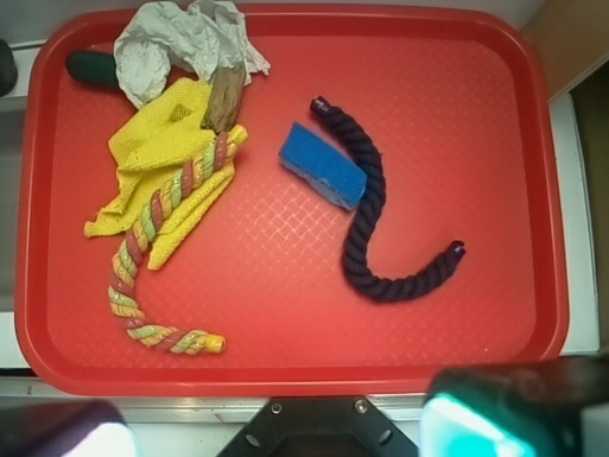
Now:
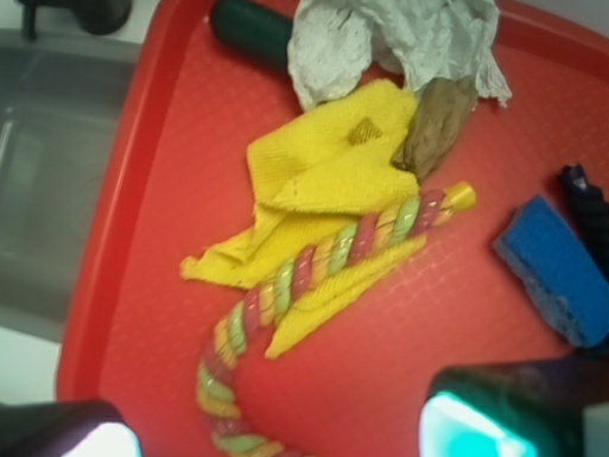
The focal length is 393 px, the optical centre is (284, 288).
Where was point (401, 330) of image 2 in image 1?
[235, 231]
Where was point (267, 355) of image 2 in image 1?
[150, 267]
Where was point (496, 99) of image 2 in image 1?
[262, 71]
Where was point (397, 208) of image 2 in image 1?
[202, 151]
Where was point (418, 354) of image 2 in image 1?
[250, 243]
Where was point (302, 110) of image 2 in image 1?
[137, 110]
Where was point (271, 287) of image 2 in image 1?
[138, 222]
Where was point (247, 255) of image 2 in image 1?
[122, 209]
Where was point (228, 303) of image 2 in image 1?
[118, 243]
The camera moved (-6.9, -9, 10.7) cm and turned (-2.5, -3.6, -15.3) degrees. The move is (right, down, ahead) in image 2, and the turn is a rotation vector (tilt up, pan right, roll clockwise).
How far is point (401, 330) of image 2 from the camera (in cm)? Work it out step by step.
Match in image 1: (235, 231)
Lens distortion: small
With the camera's turn undone = (235, 231) rotated by (2.5, 3.6, 15.3) degrees = (278, 206)
Disparity in y = 206 - 330 = -124 px
Pixels from centre = 206 - 288 = -82 px
Depth = (focal length * move down - pixels from centre * move ahead) / disparity = (393 * (-9) - (-82) * 10.7) / (-124) = (-3537 - (-877.4)) / (-124) = -2659.6 / (-124) = 21.4 cm
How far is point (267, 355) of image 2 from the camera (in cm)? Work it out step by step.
Match in image 1: (150, 267)
Lens distortion: small
With the camera's turn undone = (150, 267) rotated by (2.5, 3.6, 15.3) degrees = (188, 220)
Disparity in y = 220 - 355 = -135 px
Pixels from centre = 220 - 288 = -68 px
Depth = (focal length * move down - pixels from centre * move ahead) / disparity = (393 * (-9) - (-68) * 10.7) / (-135) = (-3537 - (-727.6)) / (-135) = -2809.4 / (-135) = 20.8 cm
